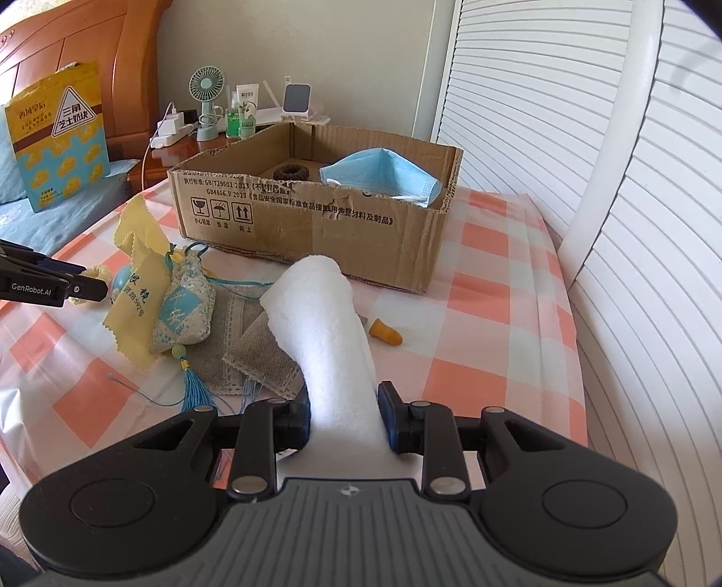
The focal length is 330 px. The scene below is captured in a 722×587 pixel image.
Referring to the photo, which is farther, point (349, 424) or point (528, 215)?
point (528, 215)

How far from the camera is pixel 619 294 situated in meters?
0.28

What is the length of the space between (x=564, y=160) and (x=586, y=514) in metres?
0.52

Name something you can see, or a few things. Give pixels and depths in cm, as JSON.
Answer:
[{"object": "blue face mask", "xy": [384, 174], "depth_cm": 34.4}, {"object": "open cardboard box", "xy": [315, 216], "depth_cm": 25.1}, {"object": "dark scrunchie", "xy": [291, 171], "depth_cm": 40.2}, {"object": "tasselled sachet", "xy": [182, 311], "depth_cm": 20.2}, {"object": "white towel", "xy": [325, 316], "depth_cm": 14.0}]

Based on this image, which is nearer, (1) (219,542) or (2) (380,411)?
(1) (219,542)

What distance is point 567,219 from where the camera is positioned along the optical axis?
0.40 meters

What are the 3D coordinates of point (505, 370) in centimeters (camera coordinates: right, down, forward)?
(11.2, 4.3, 22.2)

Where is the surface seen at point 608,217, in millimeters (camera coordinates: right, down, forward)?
(293, -106, 286)

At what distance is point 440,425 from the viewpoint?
0.270 feet

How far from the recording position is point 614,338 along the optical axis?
0.28 m

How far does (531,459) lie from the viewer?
60 mm

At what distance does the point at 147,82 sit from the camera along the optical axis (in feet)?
2.06

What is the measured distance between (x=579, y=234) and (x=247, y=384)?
39.9cm

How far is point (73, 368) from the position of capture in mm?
188

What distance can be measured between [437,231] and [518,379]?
0.12 m

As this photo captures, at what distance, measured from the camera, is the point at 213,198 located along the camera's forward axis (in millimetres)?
268

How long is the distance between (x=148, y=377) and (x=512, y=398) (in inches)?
9.68

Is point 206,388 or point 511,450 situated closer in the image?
point 511,450
